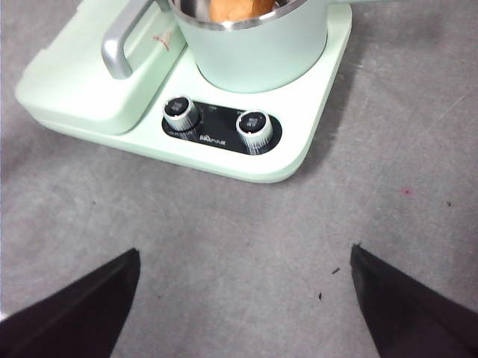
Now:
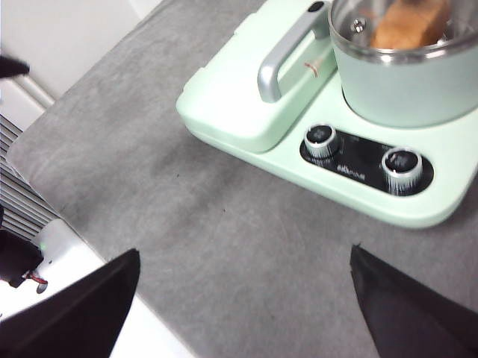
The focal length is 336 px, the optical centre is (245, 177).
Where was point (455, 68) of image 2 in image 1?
[283, 30]
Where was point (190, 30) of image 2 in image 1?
[30, 12]
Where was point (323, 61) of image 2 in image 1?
[171, 34]
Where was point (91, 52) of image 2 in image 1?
out of view
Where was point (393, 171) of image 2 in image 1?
[248, 133]
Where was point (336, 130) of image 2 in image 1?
[193, 101]
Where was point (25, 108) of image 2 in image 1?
out of view
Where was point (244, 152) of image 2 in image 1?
[104, 136]
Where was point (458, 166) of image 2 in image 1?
[301, 120]
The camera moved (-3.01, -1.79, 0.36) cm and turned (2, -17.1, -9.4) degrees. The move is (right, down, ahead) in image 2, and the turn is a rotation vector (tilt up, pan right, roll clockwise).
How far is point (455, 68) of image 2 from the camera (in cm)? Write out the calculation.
Same point in image 1: (283, 30)
Lens distortion: small
Corrected for the turn = (283, 30) rotated by (-2, 17.1, 9.4) degrees = (415, 48)
Shift in x = 415 − 455 = -40 px
Pixels from centre = 415 − 245 = 170 px
Depth = (focal length × move right − pixels from centre × move ahead) / shift = (336 × (-3.01) − 170 × 0.36) / (-40) = (-1011.36 − 61.2) / (-40) = -1072.56 / (-40) = 26.8 cm
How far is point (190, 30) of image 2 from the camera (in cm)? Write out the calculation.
Same point in image 1: (30, 12)
Lens distortion: small
Corrected for the turn = (30, 12) rotated by (-2, 17.1, 9.4) degrees = (177, 23)
Shift in x = 177 − 190 = -13 px
Pixels from centre = 177 − 245 = -68 px
Depth = (focal length × move right − pixels from centre × move ahead) / shift = (336 × (-3.01) − (-68) × 0.36) / (-13) = (-1011.36 − (-24.48)) / (-13) = -986.88 / (-13) = 75.9 cm
